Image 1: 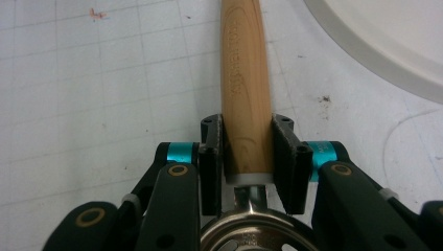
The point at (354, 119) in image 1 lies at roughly 11.3 centimeters from the camera.
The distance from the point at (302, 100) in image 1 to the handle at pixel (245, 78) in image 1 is 4.0 centimeters.
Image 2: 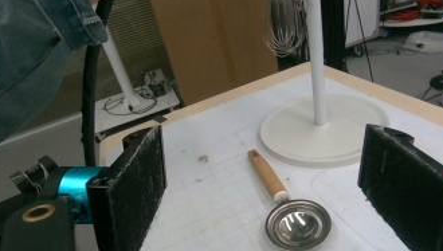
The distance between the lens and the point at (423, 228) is 7.0 centimeters.
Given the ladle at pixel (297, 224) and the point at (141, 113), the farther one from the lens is the point at (141, 113).
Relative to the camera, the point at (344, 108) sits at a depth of 50.6 centimeters.
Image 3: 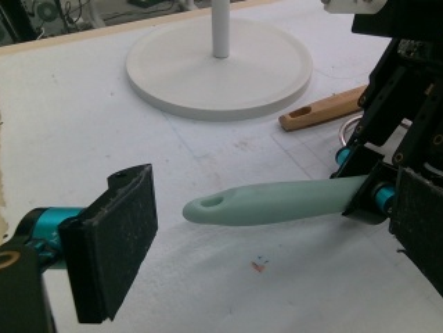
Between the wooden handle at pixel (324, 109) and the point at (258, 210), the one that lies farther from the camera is the wooden handle at pixel (324, 109).
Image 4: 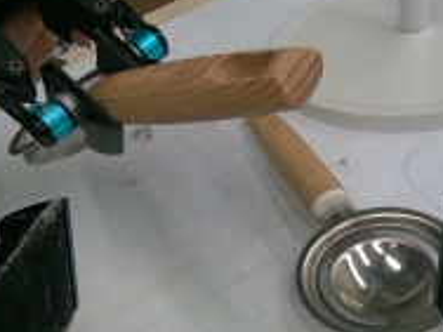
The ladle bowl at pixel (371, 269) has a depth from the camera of 22.4 centimeters.
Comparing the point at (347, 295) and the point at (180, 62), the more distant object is the point at (347, 295).
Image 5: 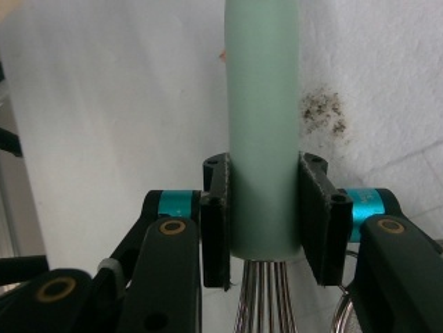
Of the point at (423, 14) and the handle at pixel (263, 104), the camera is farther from the point at (423, 14).
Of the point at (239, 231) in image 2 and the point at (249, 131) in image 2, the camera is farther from the point at (249, 131) in image 2.
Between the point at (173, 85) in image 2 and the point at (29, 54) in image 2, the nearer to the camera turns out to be the point at (29, 54) in image 2.
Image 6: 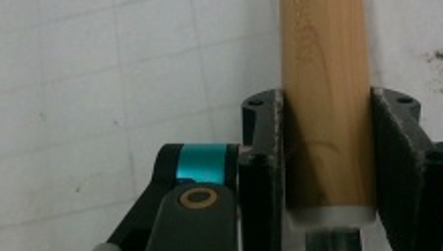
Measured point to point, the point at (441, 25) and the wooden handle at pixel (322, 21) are 4.6 centimeters apart.
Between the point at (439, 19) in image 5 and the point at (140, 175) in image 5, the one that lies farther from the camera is the point at (140, 175) in image 5.
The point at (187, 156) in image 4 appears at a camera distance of 34.6 centimeters.
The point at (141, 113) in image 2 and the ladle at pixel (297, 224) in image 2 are 204.5 centimeters apart.
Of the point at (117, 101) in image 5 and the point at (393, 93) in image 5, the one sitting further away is the point at (117, 101) in image 5.
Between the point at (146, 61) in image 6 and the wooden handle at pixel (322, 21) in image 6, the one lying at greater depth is the point at (146, 61) in image 6.
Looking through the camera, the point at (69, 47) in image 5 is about 18.8 centimeters away.
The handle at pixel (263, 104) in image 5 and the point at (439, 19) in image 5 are 8.2 centimeters apart.
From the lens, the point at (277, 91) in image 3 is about 29.9 centimeters away.
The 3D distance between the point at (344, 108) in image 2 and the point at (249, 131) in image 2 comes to 17.4 centimeters.
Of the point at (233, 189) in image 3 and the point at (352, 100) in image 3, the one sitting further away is the point at (352, 100) in image 3.
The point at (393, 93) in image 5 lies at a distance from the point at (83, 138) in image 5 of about 15.8 centimeters.
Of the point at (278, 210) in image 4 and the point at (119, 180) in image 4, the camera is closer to the point at (278, 210) in image 4.
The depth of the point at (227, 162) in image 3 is 24.8 centimeters.
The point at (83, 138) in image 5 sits 17.5 centimeters from the camera.
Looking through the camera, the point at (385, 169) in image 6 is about 7.9 centimeters away.
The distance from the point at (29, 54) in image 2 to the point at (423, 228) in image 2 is 36.4 centimeters.
